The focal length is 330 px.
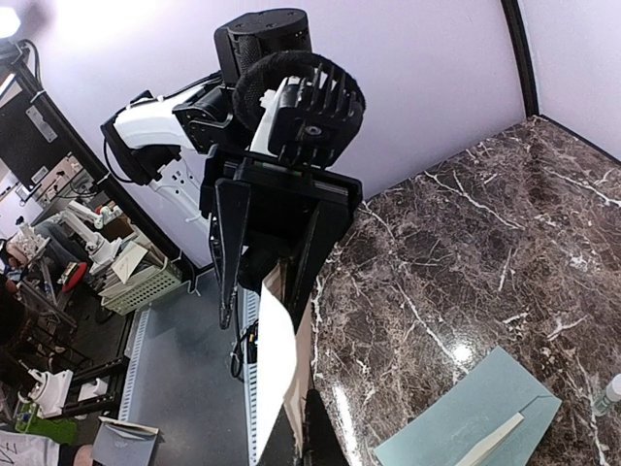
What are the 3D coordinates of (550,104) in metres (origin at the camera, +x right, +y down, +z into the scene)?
(0.609, -0.316, 0.612)

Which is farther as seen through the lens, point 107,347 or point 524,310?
point 107,347

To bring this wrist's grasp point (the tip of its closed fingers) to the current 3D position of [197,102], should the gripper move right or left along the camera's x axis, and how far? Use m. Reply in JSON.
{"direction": "left", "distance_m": 0.098}

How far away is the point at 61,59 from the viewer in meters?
0.508

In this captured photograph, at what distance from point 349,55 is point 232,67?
46.4 centimetres

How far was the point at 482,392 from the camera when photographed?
349 millimetres

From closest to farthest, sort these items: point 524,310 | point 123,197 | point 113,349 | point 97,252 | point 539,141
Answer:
1. point 524,310
2. point 539,141
3. point 123,197
4. point 97,252
5. point 113,349

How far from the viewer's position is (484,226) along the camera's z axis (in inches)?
20.89

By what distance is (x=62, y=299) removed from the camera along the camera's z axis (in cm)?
305.3

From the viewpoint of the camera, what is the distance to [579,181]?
471mm

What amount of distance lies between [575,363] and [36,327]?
3267mm

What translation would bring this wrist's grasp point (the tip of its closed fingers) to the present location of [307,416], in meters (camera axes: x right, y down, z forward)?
(0.001, -0.005, -0.016)

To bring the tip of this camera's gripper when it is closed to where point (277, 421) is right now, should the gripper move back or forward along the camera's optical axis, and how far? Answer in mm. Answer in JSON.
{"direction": "back", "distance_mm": 20}

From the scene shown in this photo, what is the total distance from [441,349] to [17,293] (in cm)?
315.5

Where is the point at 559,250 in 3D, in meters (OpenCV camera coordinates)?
(0.409, 0.027, 0.418)

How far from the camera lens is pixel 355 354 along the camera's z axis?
0.489m

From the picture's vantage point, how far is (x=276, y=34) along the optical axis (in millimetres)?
188

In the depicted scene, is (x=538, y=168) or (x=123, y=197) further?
(x=123, y=197)

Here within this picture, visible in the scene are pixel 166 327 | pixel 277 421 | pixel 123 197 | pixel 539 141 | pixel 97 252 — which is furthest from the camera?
pixel 97 252

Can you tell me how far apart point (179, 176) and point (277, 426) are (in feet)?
1.580

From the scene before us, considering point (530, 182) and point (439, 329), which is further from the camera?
point (530, 182)

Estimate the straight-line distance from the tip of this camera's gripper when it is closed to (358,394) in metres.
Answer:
0.398

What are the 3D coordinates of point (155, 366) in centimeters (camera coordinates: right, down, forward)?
(-33.8, 30.8, 68.1)

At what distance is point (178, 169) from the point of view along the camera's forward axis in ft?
1.616

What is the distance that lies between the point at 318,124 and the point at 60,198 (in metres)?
0.995

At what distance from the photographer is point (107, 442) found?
556 millimetres

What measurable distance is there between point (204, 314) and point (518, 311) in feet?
2.089
